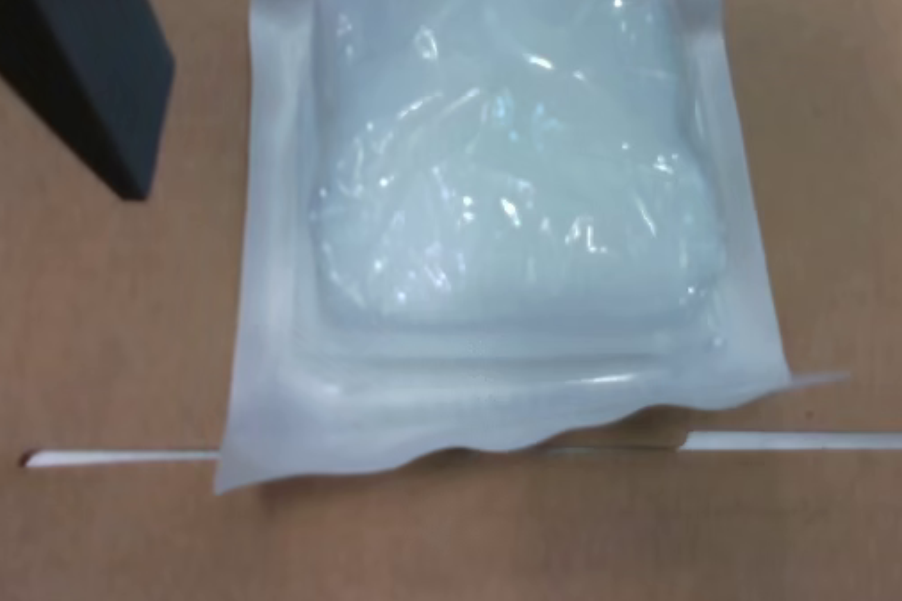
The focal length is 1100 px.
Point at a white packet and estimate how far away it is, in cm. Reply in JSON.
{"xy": [501, 252], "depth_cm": 12.5}
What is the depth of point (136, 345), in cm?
13.8
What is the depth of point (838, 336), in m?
0.153
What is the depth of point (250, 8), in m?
0.163
